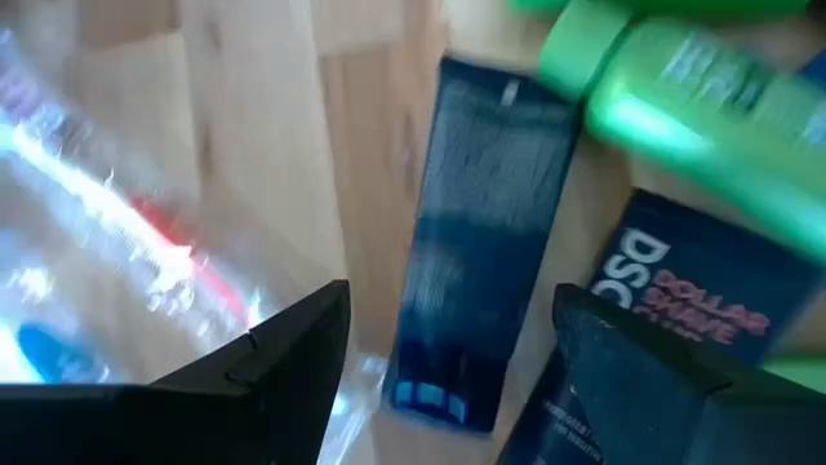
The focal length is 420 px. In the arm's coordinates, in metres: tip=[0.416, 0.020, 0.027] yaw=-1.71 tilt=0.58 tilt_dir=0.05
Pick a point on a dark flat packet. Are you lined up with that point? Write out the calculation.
Dark flat packet: pixel (478, 221)
Going straight down, the gripper lands at: (454, 309)
Gap right in the picture: about 0.006 m
Gap up in the picture: about 0.020 m
Picture right, in the arm's axes = (cos(yaw), sin(yaw)) = (cos(-1.71), sin(-1.71)) = (-0.139, -0.990)
Picture up, in the arm's axes = (-sin(yaw), cos(yaw)) = (0.990, -0.139)
Move = gap right * picture right + gap up * picture up = 0.006 * (-0.139, -0.990) + 0.020 * (0.990, -0.139) = (0.019, -0.009) m
Goal = tip + move = (0.416, 0.020) + (0.019, -0.009) = (0.435, 0.011) m
Distance to move = sqrt(0.019^2 + (-0.009)^2) = 0.021 m
Lined up (within 0.02 m)? 0.021 >= 0.02, so no
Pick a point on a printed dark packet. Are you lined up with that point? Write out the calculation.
Printed dark packet: pixel (671, 310)
Going straight down, the gripper lands at: (454, 309)
Gap right in the picture: about 0.052 m
Gap up in the picture: about -0.001 m
Picture right, in the arm's axes = (cos(yaw), sin(yaw)) = (cos(-1.71), sin(-1.71)) = (-0.139, -0.990)
Picture up, in the arm's axes = (-sin(yaw), cos(yaw)) = (0.990, -0.139)
Move = gap right * picture right + gap up * picture up = 0.052 * (-0.139, -0.990) + (-0.001) * (0.990, -0.139) = (-0.008, -0.051) m
Goal = tip + move = (0.416, 0.020) + (-0.008, -0.051) = (0.408, -0.031) m
Distance to move = sqrt((-0.008)^2 + (-0.051)^2) = 0.052 m
Lined up (within 0.02 m)? 0.052 >= 0.02, so no
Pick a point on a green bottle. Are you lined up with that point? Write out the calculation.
Green bottle: pixel (698, 89)
Going straight down, the gripper lands at: (454, 309)
Gap right in the picture: about 0.056 m
Gap up in the picture: about 0.047 m
Picture right, in the arm's axes = (cos(yaw), sin(yaw)) = (cos(-1.71), sin(-1.71)) = (-0.139, -0.990)
Picture up, in the arm's axes = (-sin(yaw), cos(yaw)) = (0.990, -0.139)
Move = gap right * picture right + gap up * picture up = 0.056 * (-0.139, -0.990) + 0.047 * (0.990, -0.139) = (0.039, -0.062) m
Goal = tip + move = (0.416, 0.020) + (0.039, -0.062) = (0.455, -0.042) m
Distance to move = sqrt(0.039^2 + (-0.062)^2) = 0.073 m
Lined up (within 0.02 m)? 0.073 >= 0.02, so no
